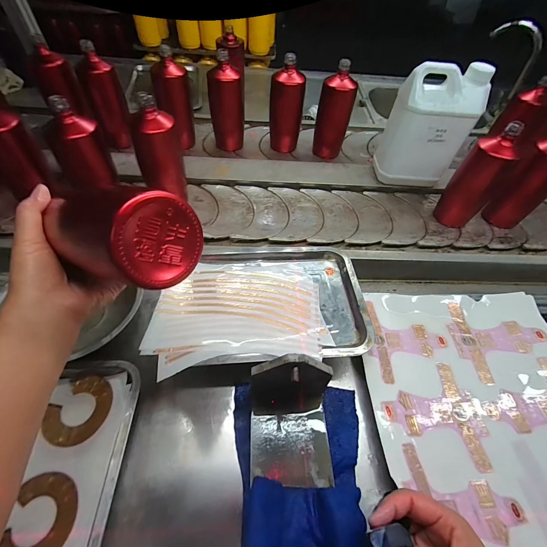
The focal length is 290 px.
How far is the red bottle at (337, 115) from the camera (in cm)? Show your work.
Edge pixels: (347, 58), (324, 159)
Actual span ~ 25.6 cm
Span in pixels = sqrt((347 - 324)**2 + (159 - 58)**2) = 104 px
Distance from the camera = focal length * actual span / span in pixels = 290 * 25.6 / 104 = 71.4 cm
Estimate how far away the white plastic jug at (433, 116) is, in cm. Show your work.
Edge pixels: (456, 64), (406, 186)
Actual span ~ 27.8 cm
Span in pixels = sqrt((456 - 406)**2 + (186 - 64)**2) = 132 px
Distance from the camera = focal length * actual span / span in pixels = 290 * 27.8 / 132 = 61.1 cm
